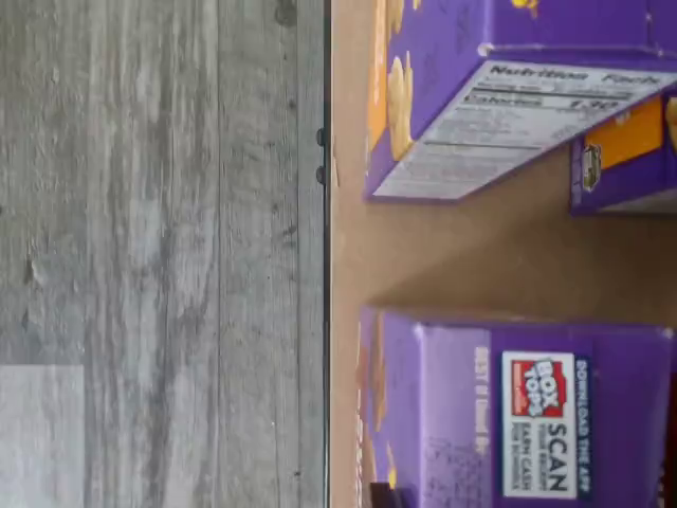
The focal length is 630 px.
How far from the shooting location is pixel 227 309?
14.92 inches

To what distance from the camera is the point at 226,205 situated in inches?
15.01

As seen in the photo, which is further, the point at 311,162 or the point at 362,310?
the point at 311,162

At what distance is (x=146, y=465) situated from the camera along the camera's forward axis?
371 mm

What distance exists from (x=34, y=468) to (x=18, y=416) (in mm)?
31

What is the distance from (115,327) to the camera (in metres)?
0.37

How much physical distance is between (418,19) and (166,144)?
0.774 feet

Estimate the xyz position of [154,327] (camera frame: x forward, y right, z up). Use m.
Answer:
(0.374, -0.113, -0.036)

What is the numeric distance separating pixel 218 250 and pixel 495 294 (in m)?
0.16

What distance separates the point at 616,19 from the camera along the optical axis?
12.2cm

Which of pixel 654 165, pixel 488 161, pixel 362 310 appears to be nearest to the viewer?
pixel 488 161

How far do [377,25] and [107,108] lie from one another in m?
0.19

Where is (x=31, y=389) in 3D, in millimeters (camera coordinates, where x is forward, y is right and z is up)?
(366, -180, -71)

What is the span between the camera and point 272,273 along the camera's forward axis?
382mm

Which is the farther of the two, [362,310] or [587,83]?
[362,310]

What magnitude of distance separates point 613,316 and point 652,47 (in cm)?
22.8

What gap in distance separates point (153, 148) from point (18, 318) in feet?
0.41

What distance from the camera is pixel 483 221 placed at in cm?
32.4

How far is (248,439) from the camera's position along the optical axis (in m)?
0.38

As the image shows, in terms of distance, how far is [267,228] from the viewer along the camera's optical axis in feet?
1.26

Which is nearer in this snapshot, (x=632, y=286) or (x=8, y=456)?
(x=632, y=286)

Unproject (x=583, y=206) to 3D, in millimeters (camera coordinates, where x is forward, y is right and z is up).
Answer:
(312, 115, 29)

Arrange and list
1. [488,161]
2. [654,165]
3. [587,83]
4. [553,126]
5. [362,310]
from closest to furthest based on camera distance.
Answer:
[587,83] → [553,126] → [488,161] → [654,165] → [362,310]
